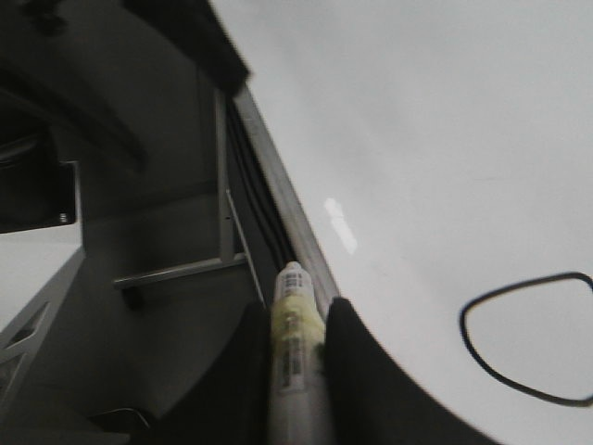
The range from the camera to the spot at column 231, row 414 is 6.8cm.
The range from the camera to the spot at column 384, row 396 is 7.3cm.
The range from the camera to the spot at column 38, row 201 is 41.3cm.
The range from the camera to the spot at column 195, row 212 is 139.0cm.
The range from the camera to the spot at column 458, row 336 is 28.0cm.
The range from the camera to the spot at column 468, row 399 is 26.6cm.
